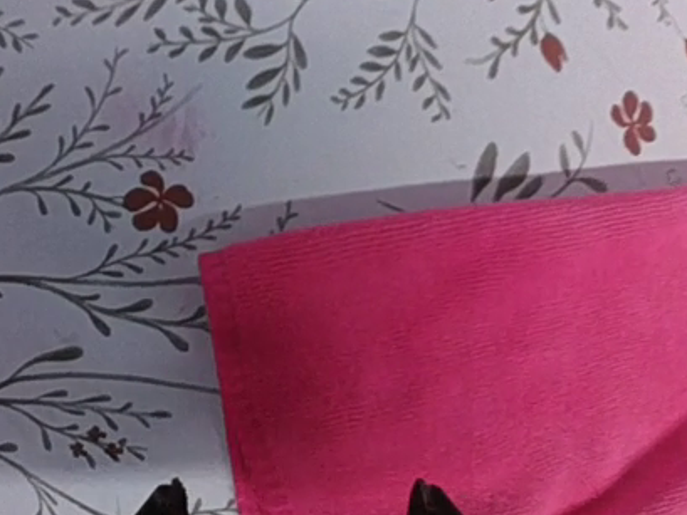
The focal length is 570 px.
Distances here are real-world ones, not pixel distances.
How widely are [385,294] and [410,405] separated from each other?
0.087 ft

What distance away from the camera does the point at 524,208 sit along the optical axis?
13.1 centimetres

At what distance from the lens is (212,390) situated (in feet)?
0.414

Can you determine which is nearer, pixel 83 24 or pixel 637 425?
pixel 83 24

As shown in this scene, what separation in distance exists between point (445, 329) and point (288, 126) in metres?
0.059

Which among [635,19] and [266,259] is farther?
[635,19]

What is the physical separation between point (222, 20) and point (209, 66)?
0.039 feet

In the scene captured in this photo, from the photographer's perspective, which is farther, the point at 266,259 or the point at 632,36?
the point at 632,36

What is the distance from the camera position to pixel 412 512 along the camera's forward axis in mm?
94

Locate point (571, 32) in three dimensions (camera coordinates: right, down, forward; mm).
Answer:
(63, -60, 140)

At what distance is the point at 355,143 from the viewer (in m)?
0.130

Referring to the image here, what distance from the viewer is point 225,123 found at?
125mm

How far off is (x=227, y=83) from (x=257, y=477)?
91 millimetres

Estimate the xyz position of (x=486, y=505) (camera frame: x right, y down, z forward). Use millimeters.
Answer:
(36, 61, 130)

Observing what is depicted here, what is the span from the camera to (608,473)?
0.451 ft

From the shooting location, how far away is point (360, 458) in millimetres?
126

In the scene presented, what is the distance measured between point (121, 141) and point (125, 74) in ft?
0.052

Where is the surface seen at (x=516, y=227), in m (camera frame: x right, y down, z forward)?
(0.041, -0.007, 0.130)

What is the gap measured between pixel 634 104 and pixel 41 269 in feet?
0.525

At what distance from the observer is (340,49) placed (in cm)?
12.9

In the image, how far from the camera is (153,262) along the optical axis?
0.403 ft
